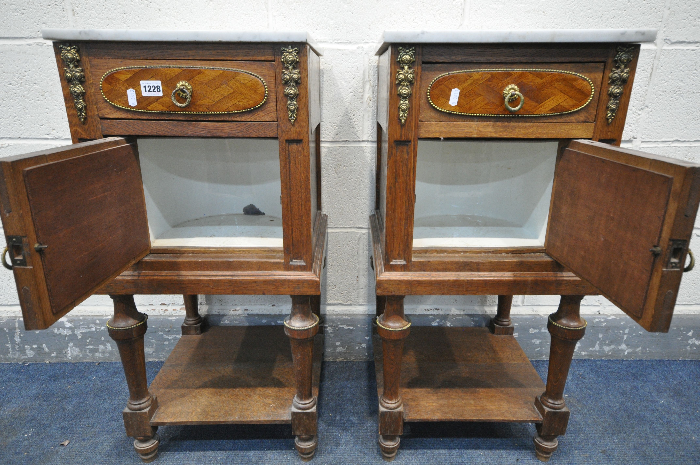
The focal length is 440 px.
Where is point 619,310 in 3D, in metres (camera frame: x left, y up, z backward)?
(-1.07, -0.31, -1.76)

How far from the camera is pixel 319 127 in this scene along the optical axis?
1.50 metres

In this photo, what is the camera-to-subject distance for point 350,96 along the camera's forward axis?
148 cm

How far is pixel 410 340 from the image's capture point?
5.36ft

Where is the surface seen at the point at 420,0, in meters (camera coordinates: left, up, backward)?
(-0.22, 0.73, -1.39)

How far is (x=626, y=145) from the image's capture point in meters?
1.56

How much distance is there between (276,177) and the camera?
1295mm

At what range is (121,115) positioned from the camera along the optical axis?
0.97 meters

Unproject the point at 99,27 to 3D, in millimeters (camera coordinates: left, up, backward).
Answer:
(802, 657, -1418)

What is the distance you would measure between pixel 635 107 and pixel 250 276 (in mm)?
1401

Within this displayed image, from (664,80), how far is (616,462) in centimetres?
123

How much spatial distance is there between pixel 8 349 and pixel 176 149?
46.8 inches

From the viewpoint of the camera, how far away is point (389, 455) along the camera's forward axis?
50.4 inches

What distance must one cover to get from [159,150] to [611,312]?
68.5 inches

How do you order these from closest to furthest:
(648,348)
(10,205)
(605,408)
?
(10,205), (605,408), (648,348)

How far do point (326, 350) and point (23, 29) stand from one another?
1508 millimetres

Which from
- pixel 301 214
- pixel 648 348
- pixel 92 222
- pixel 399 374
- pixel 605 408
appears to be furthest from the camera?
pixel 648 348

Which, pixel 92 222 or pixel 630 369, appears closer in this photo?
pixel 92 222

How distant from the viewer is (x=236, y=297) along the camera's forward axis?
5.74 feet

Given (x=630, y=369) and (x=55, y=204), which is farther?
(x=630, y=369)

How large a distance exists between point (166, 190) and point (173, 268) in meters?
0.25

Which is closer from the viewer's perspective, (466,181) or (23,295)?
(23,295)

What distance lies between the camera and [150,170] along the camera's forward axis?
3.72 feet
